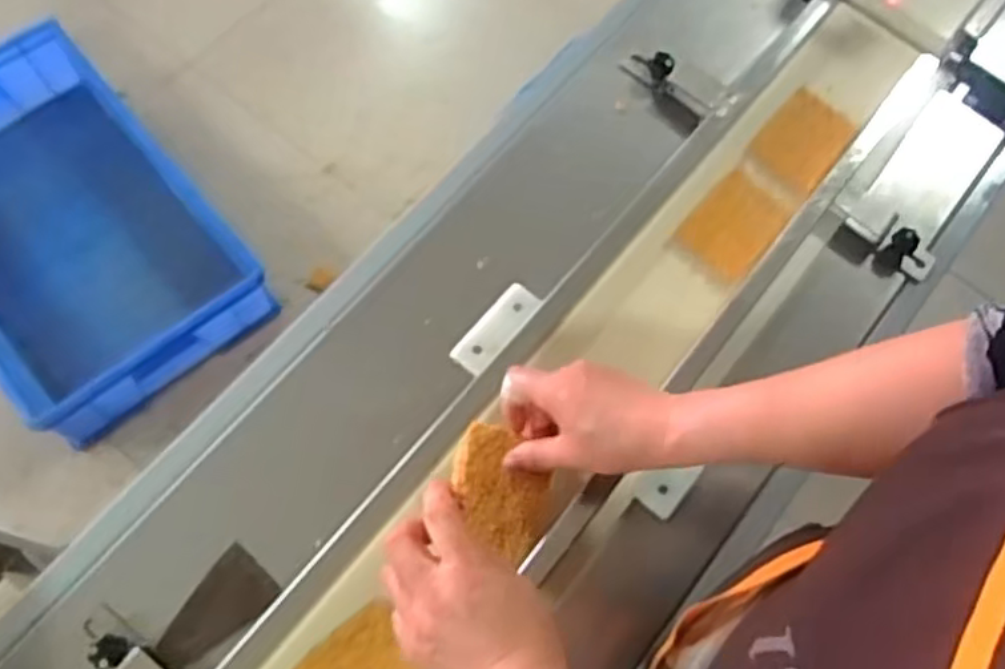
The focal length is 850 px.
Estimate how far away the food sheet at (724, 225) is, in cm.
74.3
